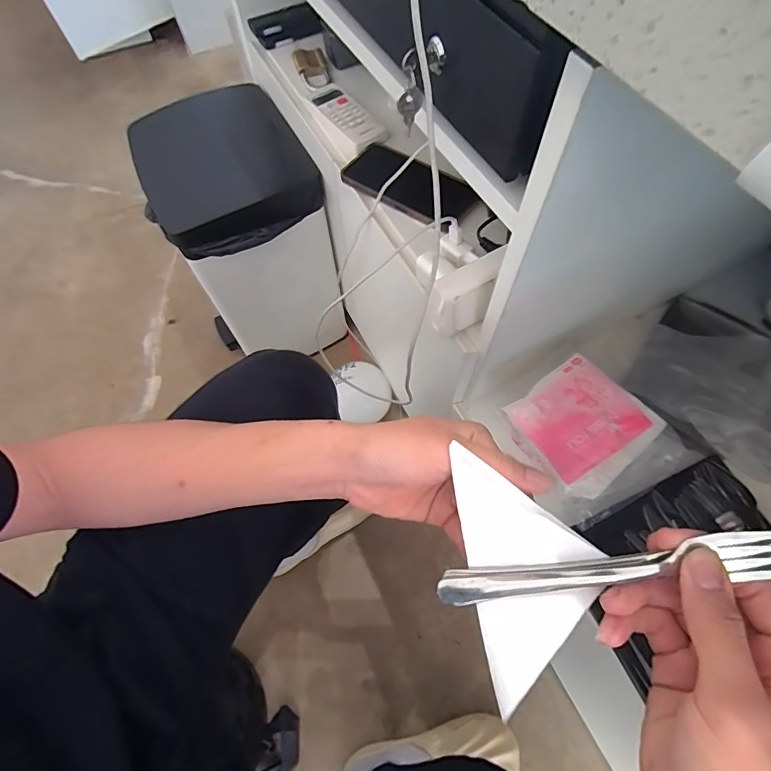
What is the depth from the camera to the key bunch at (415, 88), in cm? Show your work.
Edge pixels: (439, 36), (397, 110)
Physical span across the view ≈ 6.1 cm
Span in pixels = √((439 − 397)² + (110 − 36)²) = 85 px
Focal length ≈ 430 px
Distance from the camera = focal length × physical span ÷ span in pixels = 430 × 6.1 ÷ 85 = 30.9 cm
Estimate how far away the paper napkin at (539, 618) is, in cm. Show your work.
Edge pixels: (453, 441), (507, 720)
Physical span across the view ≈ 16.0 cm
Span in pixels = √((507 − 453)² + (720 − 441)²) = 284 px
Distance from the camera = focal length × physical span ÷ span in pixels = 430 × 16.0 ÷ 284 = 24.2 cm
